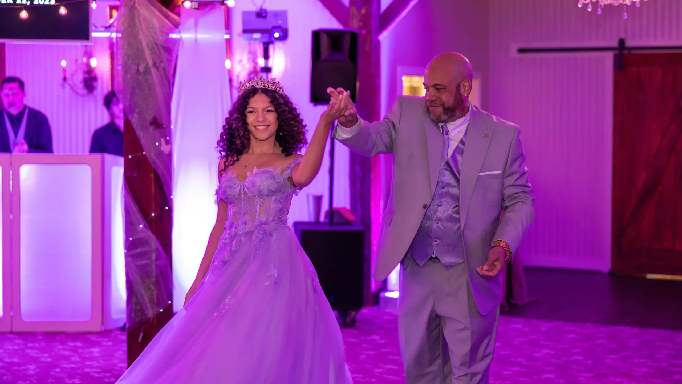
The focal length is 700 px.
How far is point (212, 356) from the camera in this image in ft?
7.68

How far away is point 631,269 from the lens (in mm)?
8227

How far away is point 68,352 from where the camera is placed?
4.54 m

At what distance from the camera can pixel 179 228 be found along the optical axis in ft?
17.1

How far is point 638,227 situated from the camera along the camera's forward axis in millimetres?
8164

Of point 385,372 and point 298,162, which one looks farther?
point 385,372

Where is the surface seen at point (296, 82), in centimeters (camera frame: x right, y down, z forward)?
(-41, -103, 652)

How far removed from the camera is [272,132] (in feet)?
9.30

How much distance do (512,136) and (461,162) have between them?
0.83ft

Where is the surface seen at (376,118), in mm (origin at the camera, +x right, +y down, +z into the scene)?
(310, -633, 6039)

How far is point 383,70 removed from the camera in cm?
641

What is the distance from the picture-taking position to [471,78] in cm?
283

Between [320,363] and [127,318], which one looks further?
[127,318]

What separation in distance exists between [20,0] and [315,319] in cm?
281

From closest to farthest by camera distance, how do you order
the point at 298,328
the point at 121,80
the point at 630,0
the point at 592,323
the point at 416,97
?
the point at 298,328
the point at 416,97
the point at 121,80
the point at 592,323
the point at 630,0

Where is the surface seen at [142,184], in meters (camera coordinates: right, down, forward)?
(-1.11, -0.04, 3.89)

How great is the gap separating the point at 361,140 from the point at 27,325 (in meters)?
3.64

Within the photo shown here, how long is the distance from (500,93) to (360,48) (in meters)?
3.11

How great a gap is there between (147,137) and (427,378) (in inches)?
79.1

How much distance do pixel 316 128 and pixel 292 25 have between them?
4267mm

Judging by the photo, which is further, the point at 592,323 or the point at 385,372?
the point at 592,323

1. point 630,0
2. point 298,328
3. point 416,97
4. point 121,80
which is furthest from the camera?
point 630,0

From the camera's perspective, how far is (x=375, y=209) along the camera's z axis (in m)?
6.13
